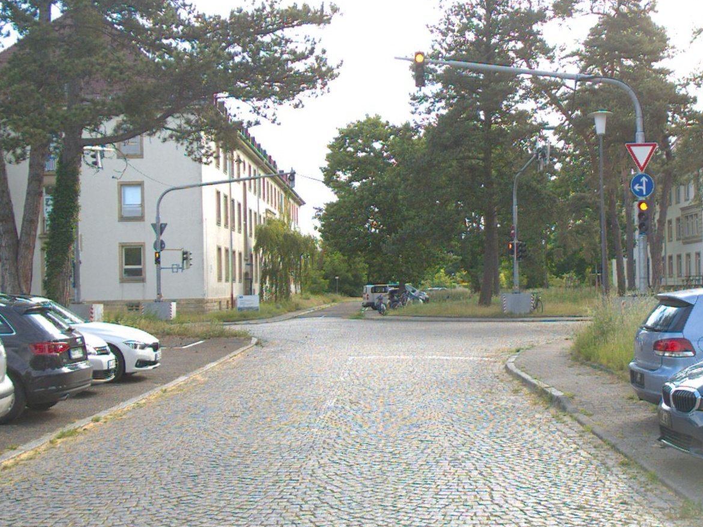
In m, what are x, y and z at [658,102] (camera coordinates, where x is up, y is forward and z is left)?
(7.34, 45.39, -14.60)

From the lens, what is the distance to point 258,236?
77.3 m

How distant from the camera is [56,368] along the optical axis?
12.1 meters

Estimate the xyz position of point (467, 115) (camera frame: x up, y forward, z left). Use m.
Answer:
(7.82, 53.77, -6.43)

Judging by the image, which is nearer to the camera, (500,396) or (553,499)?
(553,499)

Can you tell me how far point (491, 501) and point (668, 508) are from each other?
1310mm

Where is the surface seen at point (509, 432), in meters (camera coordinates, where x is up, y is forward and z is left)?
(-1.73, 10.33, -1.69)

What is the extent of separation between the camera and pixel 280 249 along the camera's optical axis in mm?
77442

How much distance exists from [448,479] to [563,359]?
39.9ft

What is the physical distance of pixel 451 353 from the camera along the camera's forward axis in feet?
75.4

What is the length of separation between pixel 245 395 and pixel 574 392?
206 inches

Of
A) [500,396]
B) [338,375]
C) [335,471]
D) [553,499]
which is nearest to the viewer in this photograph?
[553,499]

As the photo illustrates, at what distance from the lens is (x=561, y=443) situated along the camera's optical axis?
9.59 m

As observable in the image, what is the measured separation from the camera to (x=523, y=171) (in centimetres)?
4664

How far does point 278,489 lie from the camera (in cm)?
761

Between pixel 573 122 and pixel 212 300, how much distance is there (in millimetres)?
25754

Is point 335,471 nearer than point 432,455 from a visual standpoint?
Yes

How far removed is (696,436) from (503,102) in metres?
46.9

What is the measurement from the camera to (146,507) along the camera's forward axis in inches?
282

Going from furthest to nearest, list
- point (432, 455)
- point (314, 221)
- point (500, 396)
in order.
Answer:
1. point (314, 221)
2. point (500, 396)
3. point (432, 455)

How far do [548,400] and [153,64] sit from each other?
1624cm

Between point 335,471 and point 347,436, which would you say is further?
point 347,436

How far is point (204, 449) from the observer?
32.1ft
